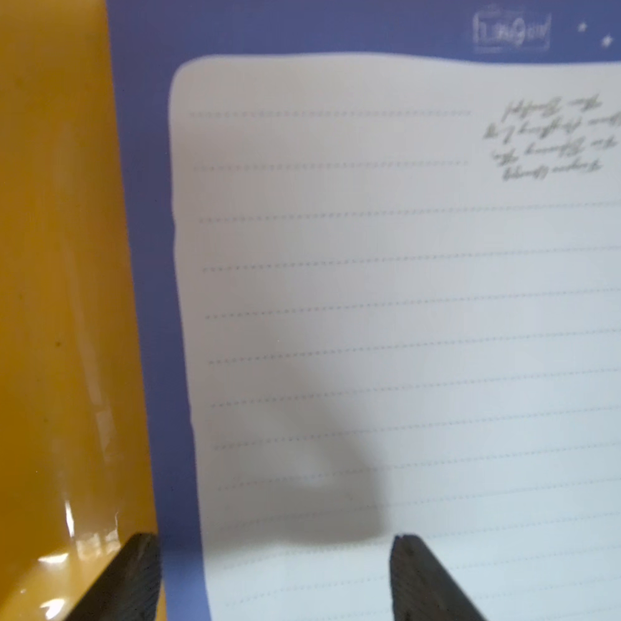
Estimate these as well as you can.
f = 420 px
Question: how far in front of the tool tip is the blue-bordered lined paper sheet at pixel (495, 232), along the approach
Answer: 2.6 cm

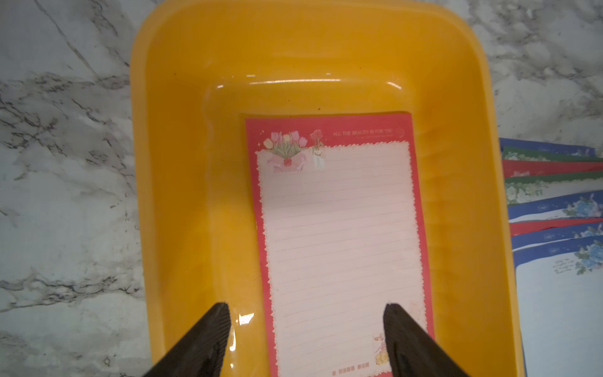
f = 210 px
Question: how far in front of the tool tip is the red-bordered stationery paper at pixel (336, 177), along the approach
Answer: 12.2 cm

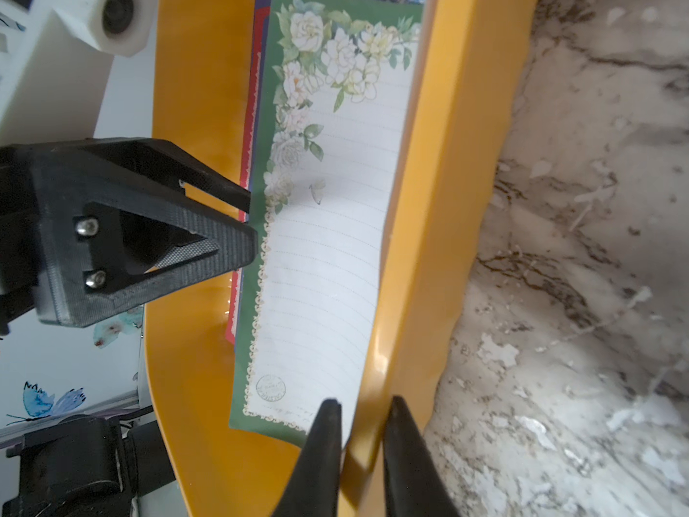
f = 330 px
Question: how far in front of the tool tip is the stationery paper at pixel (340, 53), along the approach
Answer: 9.9 cm

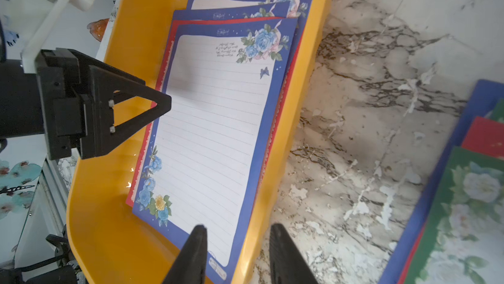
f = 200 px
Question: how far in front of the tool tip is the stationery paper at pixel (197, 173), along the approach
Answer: 11.9 cm

